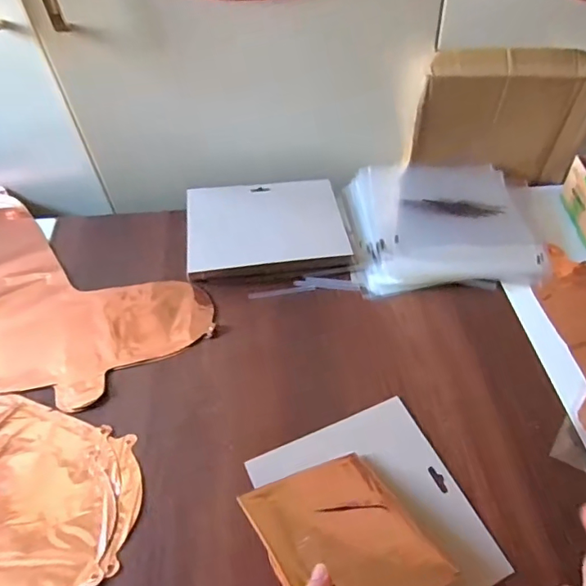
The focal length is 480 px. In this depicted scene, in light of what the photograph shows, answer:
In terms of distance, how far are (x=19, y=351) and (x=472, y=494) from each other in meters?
0.495

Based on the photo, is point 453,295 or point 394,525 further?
point 453,295

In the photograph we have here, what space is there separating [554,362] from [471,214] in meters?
0.252

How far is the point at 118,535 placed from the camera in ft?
1.335

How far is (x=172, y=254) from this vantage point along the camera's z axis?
67.1 centimetres

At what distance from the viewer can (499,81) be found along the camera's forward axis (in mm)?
627

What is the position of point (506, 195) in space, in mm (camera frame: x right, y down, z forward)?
(323, -144, 705)

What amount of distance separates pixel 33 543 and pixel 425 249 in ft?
1.665

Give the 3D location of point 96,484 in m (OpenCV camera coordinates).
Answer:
(-0.169, 0.172, 0.439)

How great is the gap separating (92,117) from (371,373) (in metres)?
0.479

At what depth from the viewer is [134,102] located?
0.695 meters

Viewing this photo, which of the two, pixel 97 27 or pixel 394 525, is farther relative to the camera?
pixel 97 27

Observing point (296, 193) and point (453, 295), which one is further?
point (296, 193)

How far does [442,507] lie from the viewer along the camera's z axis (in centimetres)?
39.7

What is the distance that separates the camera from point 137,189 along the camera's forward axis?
2.491ft

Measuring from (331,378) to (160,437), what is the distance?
177 mm

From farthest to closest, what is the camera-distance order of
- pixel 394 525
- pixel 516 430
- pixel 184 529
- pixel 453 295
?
pixel 453 295
pixel 516 430
pixel 184 529
pixel 394 525

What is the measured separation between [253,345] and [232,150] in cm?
35.6

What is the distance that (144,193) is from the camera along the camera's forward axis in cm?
76.6

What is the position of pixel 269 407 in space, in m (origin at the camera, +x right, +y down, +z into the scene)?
(-0.021, 0.119, 0.488)

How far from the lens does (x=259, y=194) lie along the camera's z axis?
70.7cm

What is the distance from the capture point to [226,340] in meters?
0.556

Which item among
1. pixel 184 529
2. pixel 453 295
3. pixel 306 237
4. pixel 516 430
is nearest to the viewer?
pixel 184 529
